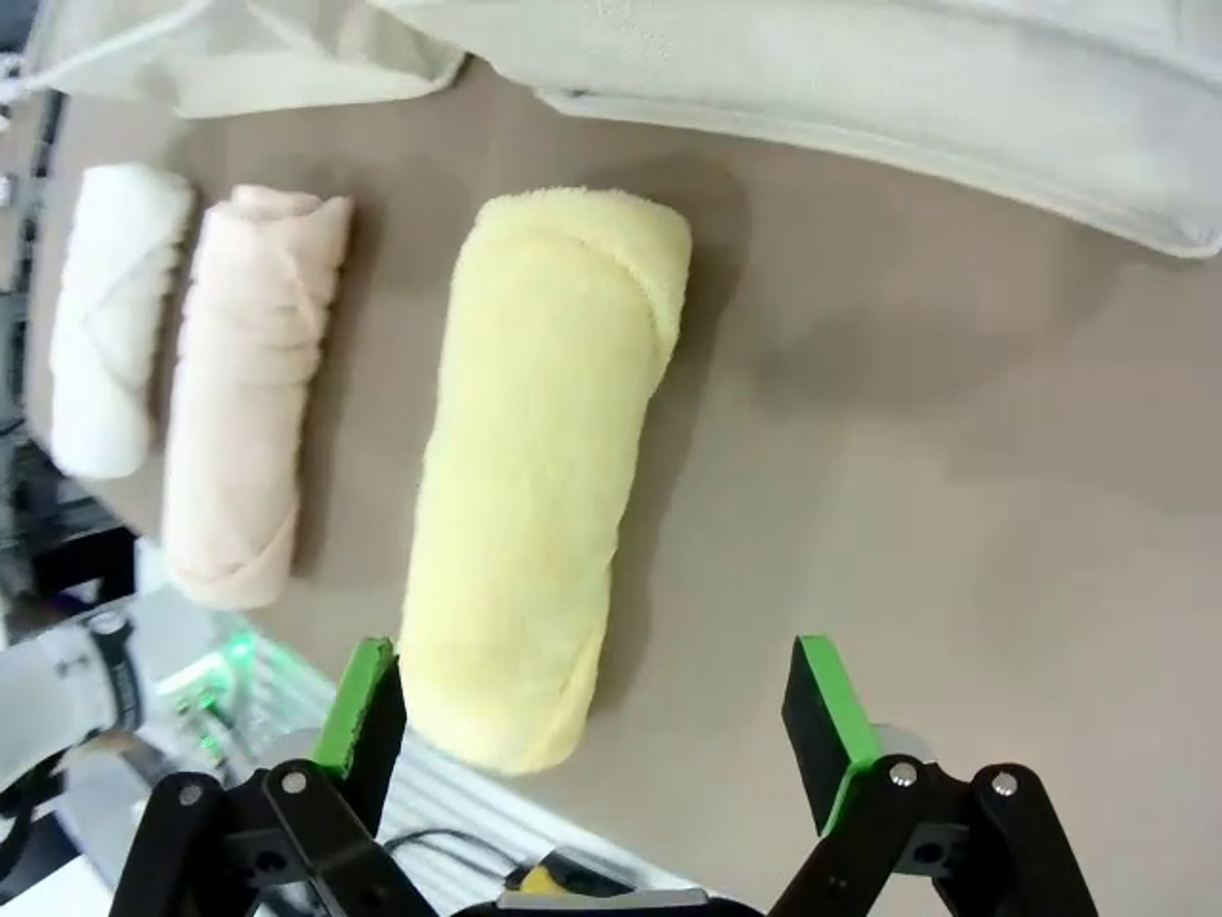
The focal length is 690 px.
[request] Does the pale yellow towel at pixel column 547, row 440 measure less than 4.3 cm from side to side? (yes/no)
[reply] no
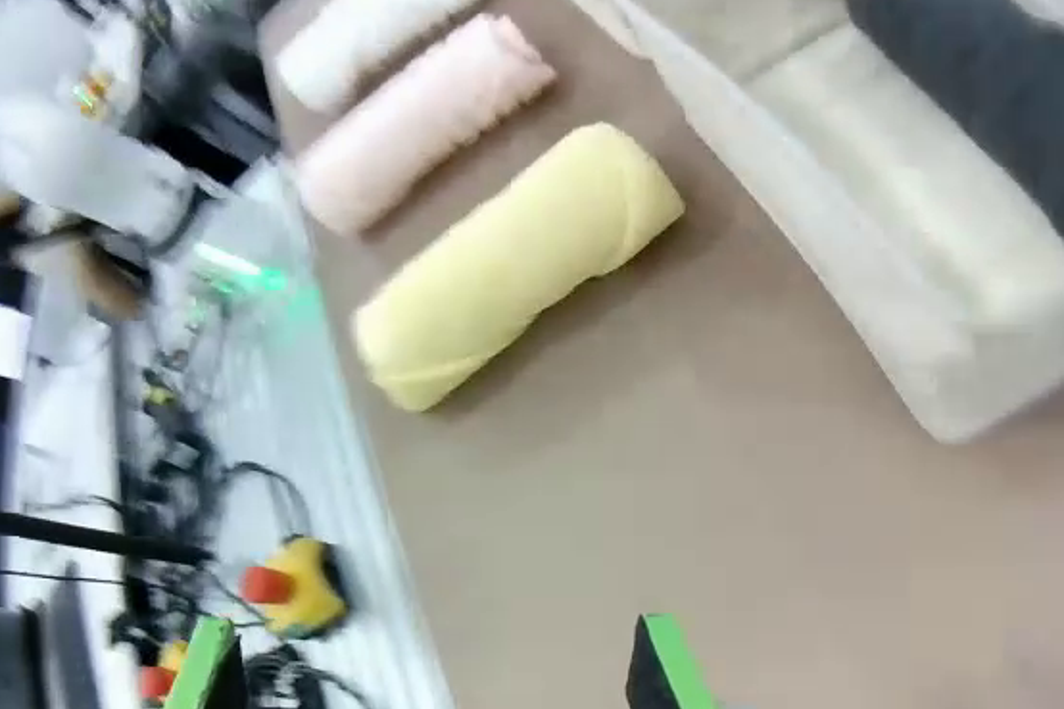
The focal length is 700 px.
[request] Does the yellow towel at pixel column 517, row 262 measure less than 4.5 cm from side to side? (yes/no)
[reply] no
